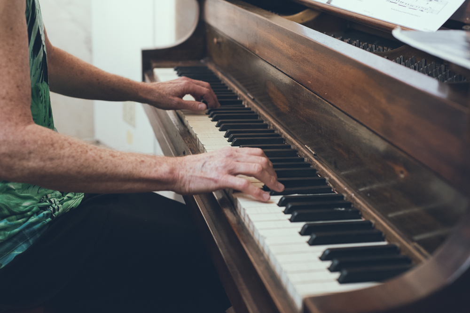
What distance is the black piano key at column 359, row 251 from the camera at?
about 64.9 cm

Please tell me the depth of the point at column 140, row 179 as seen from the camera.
about 74.5 cm

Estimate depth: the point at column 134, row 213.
about 93.7 cm

